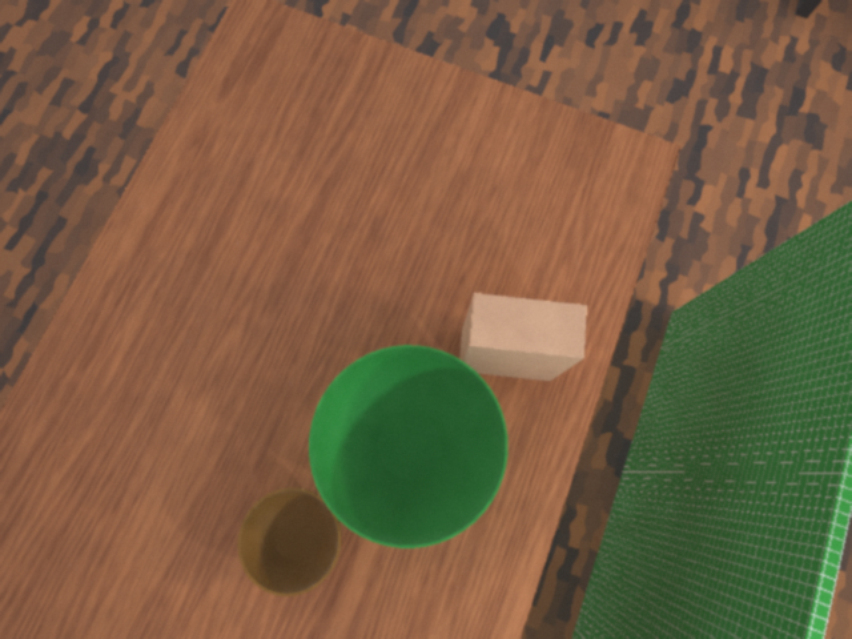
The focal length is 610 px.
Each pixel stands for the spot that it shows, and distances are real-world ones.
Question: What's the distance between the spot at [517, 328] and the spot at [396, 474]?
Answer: 0.290 metres

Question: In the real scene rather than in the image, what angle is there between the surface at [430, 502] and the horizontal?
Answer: 42 degrees

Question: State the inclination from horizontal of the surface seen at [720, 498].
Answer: 90 degrees

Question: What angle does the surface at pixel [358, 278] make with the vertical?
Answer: 90 degrees

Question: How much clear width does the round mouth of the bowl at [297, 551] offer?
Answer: 0.124 metres

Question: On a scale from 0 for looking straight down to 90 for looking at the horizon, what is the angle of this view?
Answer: 14 degrees

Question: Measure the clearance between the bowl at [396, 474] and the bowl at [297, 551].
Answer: 0.015 metres

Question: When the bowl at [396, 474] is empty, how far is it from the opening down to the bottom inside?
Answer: 0.125 metres

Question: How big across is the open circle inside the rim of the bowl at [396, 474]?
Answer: 0.237 metres

